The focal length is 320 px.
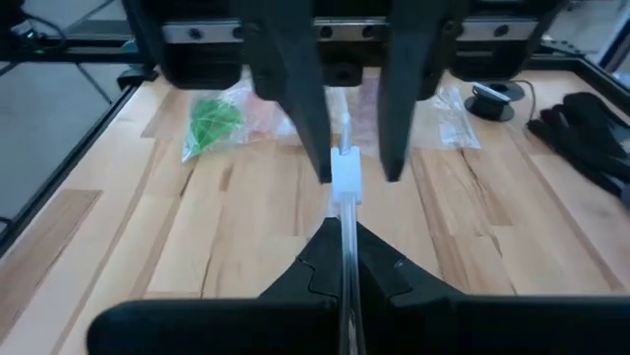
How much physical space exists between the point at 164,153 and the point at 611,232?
480mm

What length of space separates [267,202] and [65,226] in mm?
194

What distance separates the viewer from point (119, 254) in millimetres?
283

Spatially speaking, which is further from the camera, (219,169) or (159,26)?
(219,169)

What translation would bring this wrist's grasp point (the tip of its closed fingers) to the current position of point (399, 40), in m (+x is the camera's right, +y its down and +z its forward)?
(0.022, -0.070, 0.010)

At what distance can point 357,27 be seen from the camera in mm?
141

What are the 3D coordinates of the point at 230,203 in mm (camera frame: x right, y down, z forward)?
(-83, 27, 327)

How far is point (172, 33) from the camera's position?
141mm

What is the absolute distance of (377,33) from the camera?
14.4 centimetres

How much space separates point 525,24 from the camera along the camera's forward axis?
0.466 feet

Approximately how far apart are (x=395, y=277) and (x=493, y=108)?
0.45 metres

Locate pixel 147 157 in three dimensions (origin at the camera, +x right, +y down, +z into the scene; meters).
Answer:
(-0.196, -0.024, 0.377)

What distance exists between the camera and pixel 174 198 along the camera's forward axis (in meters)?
0.33

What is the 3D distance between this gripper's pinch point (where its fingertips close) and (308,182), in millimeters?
242

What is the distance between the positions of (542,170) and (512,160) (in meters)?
0.03

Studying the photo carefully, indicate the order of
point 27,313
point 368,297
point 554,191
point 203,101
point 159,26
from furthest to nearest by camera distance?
point 203,101 → point 554,191 → point 27,313 → point 159,26 → point 368,297

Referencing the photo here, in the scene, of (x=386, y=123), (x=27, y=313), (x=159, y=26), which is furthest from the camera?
(x=27, y=313)

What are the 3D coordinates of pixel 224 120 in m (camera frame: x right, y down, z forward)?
(-0.109, -0.070, 0.399)

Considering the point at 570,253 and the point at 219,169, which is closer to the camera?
the point at 570,253

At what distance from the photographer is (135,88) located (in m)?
0.49

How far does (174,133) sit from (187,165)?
69 mm

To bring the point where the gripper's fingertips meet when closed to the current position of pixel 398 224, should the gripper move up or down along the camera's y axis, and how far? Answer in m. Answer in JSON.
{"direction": "down", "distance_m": 0.027}

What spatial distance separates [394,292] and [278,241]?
0.24 meters

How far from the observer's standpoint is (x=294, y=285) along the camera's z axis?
6.2 cm

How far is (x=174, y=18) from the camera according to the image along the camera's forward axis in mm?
139

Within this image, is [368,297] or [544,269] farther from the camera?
[544,269]

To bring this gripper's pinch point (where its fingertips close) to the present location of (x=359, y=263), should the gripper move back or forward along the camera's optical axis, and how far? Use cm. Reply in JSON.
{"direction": "back", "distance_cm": 2.9}
